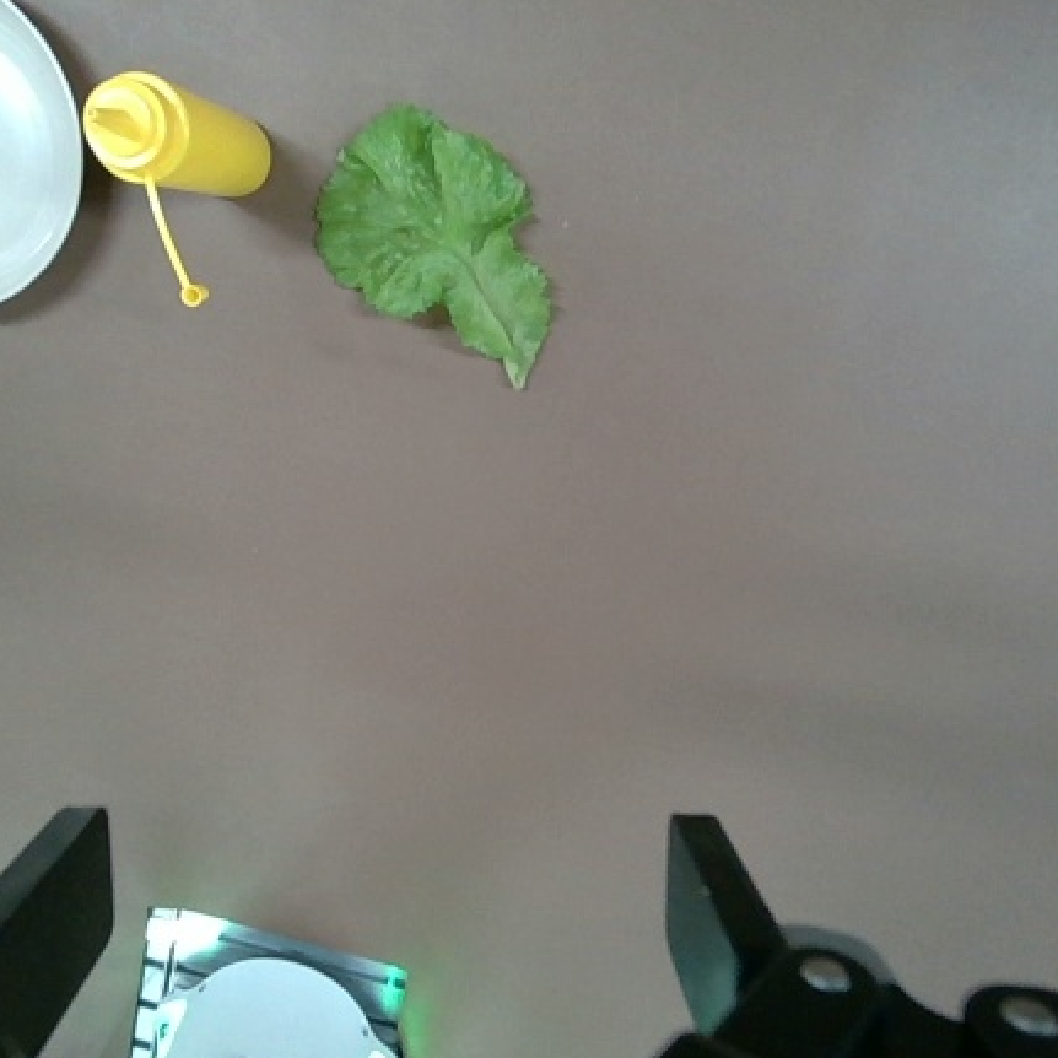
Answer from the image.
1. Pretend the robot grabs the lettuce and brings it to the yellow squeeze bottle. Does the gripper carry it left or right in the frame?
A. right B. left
B. left
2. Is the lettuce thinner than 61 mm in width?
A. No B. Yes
A. No
